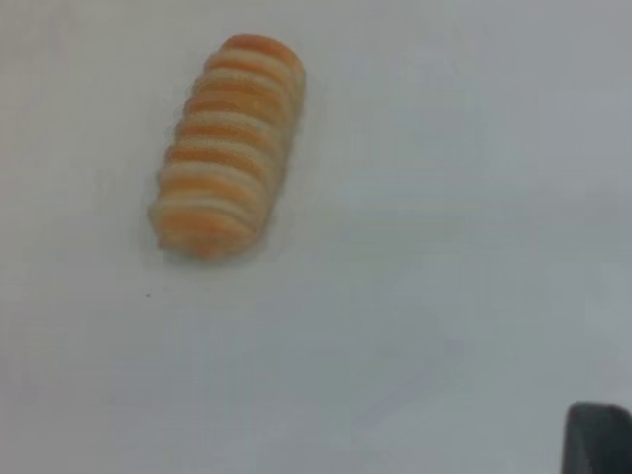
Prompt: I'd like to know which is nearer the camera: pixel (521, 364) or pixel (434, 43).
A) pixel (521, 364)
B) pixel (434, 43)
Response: A)

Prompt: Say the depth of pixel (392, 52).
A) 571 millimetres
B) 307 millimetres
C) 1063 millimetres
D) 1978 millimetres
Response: A)

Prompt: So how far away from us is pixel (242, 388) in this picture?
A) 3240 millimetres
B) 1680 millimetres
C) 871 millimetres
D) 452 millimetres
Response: D)

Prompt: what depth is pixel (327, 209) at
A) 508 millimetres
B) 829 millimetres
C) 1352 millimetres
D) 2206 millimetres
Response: A)

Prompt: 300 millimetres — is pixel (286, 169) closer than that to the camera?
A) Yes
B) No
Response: B)

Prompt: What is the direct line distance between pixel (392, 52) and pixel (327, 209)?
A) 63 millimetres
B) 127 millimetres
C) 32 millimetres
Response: B)

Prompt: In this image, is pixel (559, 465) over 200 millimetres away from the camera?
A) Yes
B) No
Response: A)

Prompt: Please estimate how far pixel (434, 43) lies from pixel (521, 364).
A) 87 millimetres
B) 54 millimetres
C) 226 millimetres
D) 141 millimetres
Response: C)

